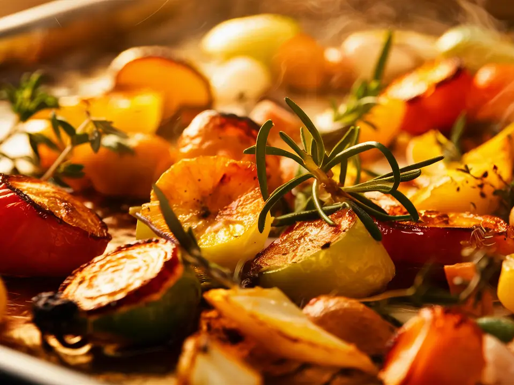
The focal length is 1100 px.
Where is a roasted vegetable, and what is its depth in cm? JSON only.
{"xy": [284, 328], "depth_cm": 26.9}
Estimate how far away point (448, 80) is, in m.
0.439
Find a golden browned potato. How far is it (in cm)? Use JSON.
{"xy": [225, 140], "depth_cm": 35.5}
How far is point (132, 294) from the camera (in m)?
0.275
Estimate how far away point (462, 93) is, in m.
0.444
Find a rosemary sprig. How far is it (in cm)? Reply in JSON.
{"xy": [325, 180], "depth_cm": 30.2}
